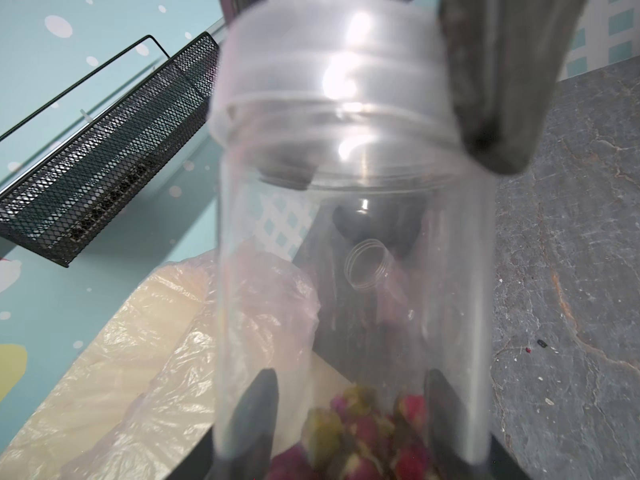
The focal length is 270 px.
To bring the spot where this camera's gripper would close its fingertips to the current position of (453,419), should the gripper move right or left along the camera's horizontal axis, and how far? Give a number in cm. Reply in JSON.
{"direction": "right", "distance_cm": 2.4}

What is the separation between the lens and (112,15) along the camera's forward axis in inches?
20.57

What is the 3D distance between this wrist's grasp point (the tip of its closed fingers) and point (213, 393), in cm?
10.1

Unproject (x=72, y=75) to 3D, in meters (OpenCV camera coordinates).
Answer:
(-0.412, -0.261, 0.494)

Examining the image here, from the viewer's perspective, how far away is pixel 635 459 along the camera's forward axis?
0.18m

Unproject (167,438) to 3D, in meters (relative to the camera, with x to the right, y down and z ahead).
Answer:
(-0.078, 0.096, 0.151)

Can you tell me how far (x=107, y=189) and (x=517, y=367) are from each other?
0.52m

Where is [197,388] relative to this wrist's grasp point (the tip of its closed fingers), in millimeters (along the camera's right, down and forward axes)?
(-78, 30, 66)

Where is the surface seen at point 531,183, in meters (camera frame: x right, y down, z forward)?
(0.324, -0.081, 0.375)

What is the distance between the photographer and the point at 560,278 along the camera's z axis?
282mm

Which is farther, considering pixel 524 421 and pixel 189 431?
pixel 524 421

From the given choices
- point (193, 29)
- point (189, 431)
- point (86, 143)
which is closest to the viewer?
point (189, 431)

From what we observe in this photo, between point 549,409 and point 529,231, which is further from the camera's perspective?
point 529,231

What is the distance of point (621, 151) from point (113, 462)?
0.57 meters

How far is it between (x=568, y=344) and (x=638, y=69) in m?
0.45

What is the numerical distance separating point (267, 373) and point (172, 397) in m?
0.10

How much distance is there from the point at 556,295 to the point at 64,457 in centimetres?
50.9

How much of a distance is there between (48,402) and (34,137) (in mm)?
391

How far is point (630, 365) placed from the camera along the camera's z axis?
21.0cm

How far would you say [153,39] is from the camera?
524mm

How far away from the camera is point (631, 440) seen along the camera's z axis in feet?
0.62

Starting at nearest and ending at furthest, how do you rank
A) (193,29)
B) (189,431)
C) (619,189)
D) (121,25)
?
(189,431), (619,189), (121,25), (193,29)

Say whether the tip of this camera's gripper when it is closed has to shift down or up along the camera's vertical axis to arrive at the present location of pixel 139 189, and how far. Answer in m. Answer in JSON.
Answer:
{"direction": "up", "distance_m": 0.114}

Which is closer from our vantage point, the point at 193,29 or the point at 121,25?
the point at 121,25

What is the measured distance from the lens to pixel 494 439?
0.06 metres

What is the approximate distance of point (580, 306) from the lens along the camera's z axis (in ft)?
0.84

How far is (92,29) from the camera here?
0.51m
